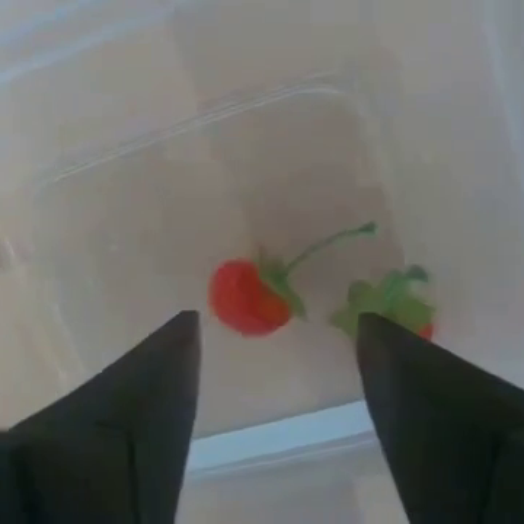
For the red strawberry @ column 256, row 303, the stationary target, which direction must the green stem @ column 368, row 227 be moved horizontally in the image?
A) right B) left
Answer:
B) left
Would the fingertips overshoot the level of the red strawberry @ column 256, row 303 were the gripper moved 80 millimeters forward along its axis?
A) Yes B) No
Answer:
A) Yes
